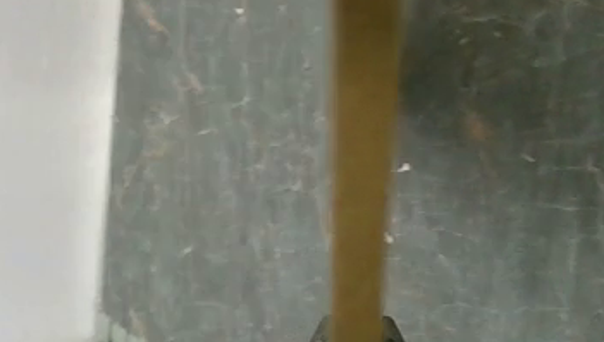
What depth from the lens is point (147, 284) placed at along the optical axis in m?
0.672

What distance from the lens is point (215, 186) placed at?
1.951 ft

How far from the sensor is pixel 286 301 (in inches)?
21.54

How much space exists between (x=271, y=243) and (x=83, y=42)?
0.877 feet

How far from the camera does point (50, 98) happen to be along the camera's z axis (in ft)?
2.215

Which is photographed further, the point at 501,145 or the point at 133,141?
the point at 133,141

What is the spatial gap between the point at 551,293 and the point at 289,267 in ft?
0.676

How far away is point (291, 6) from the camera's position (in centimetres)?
52.5

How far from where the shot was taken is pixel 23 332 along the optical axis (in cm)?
71.6

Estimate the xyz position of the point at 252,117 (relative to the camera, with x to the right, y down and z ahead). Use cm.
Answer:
(-3.6, -3.8, 56.1)

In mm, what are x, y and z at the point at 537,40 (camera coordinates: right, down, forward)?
(127, -70, 398)

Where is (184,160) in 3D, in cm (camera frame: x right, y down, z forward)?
(-9.4, -0.7, 62.1)

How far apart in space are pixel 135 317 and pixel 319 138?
287 mm

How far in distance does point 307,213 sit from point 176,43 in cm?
19.0

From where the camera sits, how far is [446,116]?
0.440m

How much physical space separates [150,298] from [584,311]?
40.7 cm

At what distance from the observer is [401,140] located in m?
0.465

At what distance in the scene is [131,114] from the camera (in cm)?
66.9

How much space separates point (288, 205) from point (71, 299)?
1.025 feet
